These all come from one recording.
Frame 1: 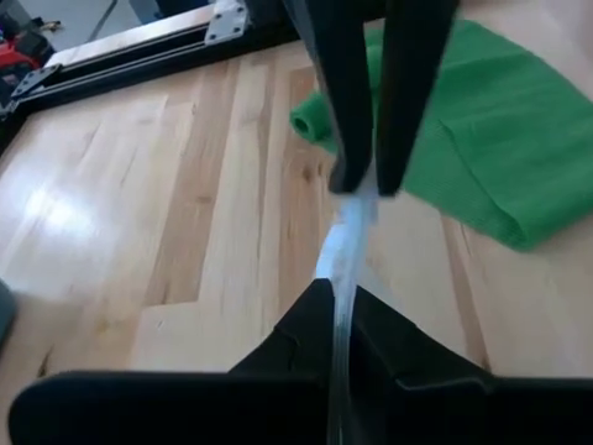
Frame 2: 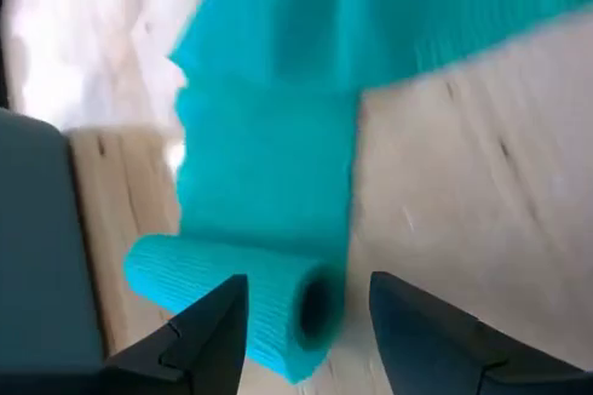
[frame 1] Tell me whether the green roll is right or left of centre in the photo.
right
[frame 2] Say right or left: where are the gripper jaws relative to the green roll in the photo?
right
